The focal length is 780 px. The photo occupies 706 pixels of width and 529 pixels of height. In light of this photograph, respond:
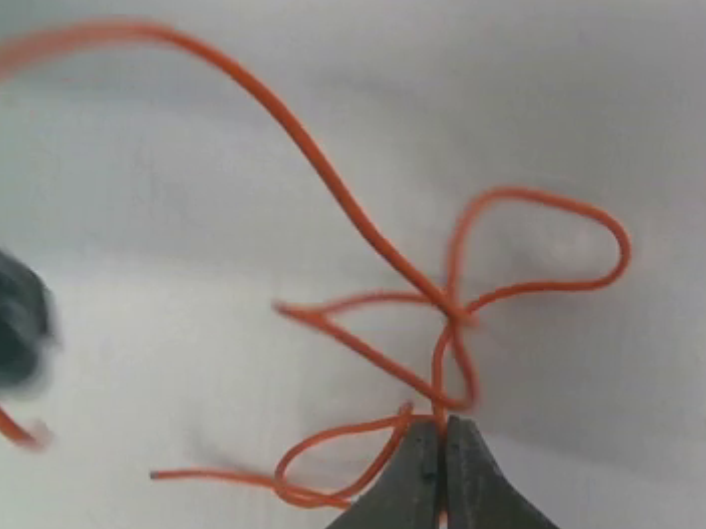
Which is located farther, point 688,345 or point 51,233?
point 51,233

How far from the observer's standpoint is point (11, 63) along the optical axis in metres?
0.190

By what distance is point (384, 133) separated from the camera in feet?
0.520

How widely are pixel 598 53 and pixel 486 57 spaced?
0.069 ft

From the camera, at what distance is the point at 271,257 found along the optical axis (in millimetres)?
168

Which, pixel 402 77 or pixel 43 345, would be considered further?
pixel 402 77

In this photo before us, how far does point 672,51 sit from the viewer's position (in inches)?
5.45

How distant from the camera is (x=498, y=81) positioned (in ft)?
0.492

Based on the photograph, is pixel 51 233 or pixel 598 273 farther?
pixel 51 233

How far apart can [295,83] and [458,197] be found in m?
0.041

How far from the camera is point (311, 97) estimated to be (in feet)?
0.538

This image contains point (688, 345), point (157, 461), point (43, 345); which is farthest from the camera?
point (157, 461)

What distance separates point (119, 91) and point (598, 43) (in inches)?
4.01

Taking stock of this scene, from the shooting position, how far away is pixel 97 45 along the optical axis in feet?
0.597

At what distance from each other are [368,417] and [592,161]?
0.068 metres

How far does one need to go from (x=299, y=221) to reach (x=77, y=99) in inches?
2.34

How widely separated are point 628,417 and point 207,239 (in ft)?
0.311

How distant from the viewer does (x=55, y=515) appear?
0.190 m

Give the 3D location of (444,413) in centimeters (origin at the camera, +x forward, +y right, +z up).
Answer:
(15.5, 1.8, -3.0)

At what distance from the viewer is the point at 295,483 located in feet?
0.548

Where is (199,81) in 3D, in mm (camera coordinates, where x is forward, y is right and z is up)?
(173, -31, 38)

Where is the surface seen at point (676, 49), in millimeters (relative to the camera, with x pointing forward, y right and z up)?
(138, 58, 39)

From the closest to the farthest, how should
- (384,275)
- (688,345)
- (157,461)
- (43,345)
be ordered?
1. (43,345)
2. (688,345)
3. (384,275)
4. (157,461)
